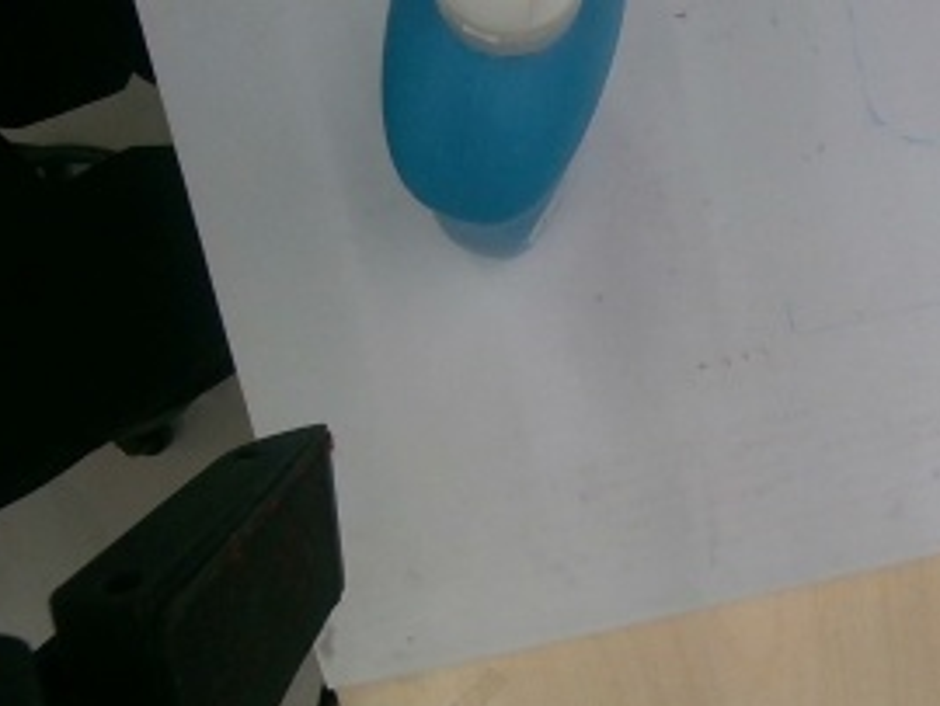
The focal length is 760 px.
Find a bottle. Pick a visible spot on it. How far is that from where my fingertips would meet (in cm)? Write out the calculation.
Where the fingertips would meet: pixel (647, 460), depth: about 11.2 cm
Bottle: pixel (496, 109), depth: about 16.8 cm
Forward = object depth - fingertip depth = 16.8 - 11.2 = 5.6 cm
Right of the fingertips: about -2.9 cm
Down from the fingertips: about -7.5 cm
Total distance = sqrt(forward^2 + right^2 + down^2) = sqrt(5.6^2 + (-2.9)^2 + (-7.5)^2) = 9.8 cm
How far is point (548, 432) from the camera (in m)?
0.355
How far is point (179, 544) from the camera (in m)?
0.069
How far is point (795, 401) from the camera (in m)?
0.362
